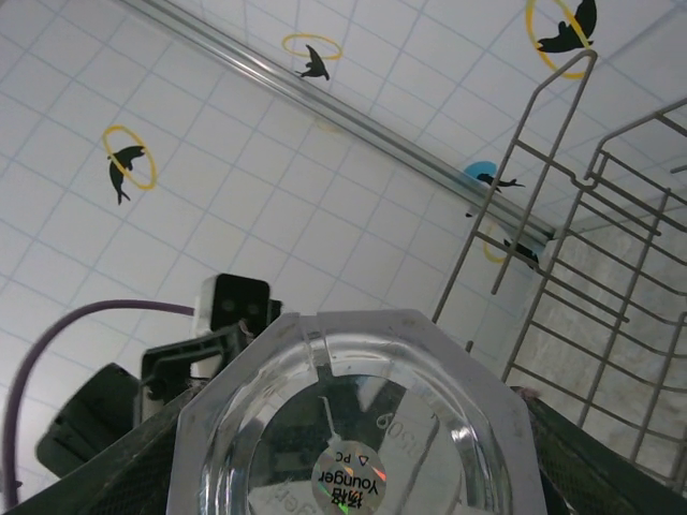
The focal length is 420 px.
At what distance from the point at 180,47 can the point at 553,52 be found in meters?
0.565

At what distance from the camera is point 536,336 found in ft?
1.996

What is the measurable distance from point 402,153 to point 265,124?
9.19 inches

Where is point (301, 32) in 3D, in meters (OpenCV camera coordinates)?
(-0.065, -0.316, 0.585)

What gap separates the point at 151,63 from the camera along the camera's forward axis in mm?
673

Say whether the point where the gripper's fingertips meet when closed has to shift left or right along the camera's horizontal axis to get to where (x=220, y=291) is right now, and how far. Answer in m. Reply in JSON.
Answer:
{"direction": "left", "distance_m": 0.085}

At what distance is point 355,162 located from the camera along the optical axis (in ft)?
2.369

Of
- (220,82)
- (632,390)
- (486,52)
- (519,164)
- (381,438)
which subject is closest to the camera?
(381,438)

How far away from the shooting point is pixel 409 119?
2.153 ft

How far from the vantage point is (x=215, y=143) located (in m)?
0.680

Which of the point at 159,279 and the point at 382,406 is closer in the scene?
the point at 382,406

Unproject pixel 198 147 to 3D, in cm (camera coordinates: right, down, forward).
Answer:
(-24.1, -17.8, 67.4)

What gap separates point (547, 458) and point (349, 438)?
0.041 m

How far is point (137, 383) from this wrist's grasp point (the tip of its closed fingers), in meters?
0.248

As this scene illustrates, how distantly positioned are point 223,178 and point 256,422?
630 mm

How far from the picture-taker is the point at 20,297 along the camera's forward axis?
23.66 inches

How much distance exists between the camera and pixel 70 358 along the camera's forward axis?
60.5cm

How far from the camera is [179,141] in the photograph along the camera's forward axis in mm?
669

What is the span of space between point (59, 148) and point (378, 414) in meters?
0.726

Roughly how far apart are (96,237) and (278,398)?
64.8cm

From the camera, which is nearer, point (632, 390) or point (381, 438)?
point (381, 438)

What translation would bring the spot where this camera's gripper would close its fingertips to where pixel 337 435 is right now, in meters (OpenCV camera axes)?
(-0.004, 0.005, -0.001)

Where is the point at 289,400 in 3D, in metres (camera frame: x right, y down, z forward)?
(-0.014, 0.033, 0.097)

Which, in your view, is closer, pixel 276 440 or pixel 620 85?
pixel 276 440

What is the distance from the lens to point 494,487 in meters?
0.077

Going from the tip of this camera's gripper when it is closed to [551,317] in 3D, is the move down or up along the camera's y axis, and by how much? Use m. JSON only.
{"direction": "down", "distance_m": 0.050}

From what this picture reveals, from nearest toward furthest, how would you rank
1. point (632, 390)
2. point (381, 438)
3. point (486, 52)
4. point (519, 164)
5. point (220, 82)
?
point (381, 438)
point (632, 390)
point (486, 52)
point (519, 164)
point (220, 82)
